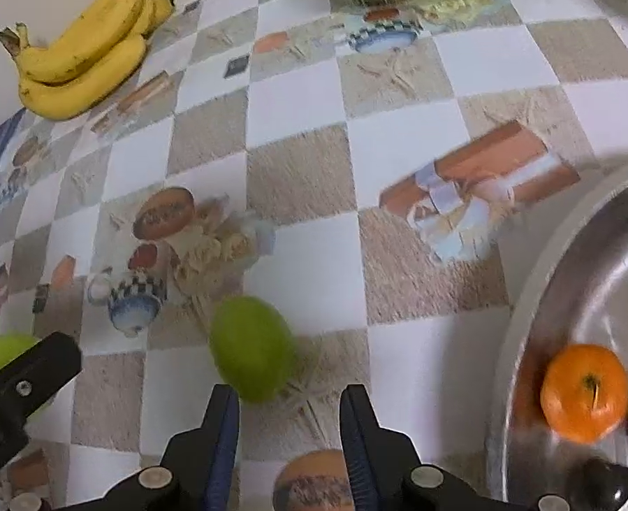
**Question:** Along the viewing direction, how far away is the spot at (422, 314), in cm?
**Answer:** 18

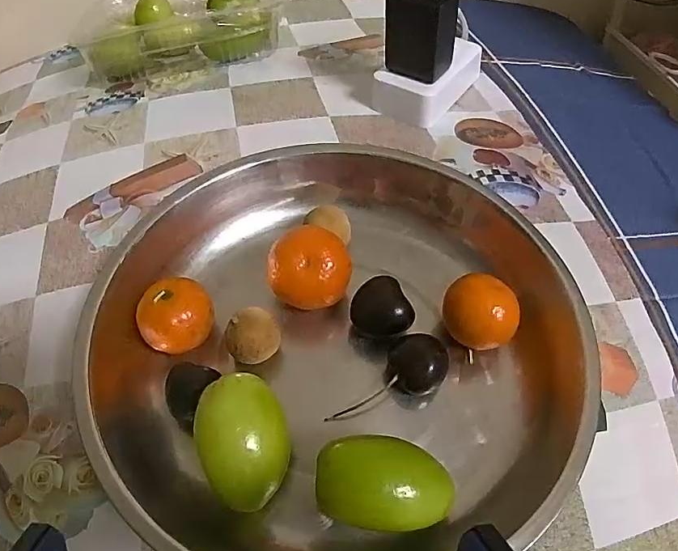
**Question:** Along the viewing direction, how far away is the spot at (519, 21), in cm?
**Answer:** 50

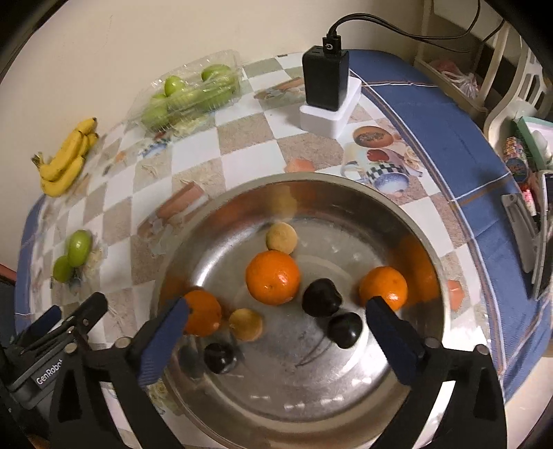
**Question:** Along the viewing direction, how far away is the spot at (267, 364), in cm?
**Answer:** 15

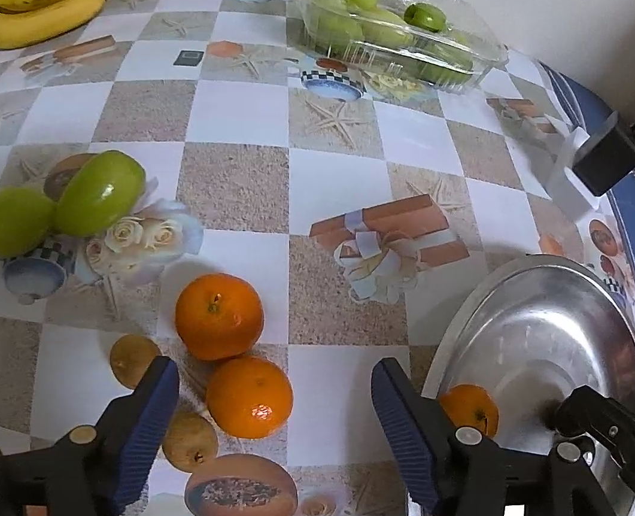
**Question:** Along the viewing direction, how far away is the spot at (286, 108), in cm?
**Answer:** 24

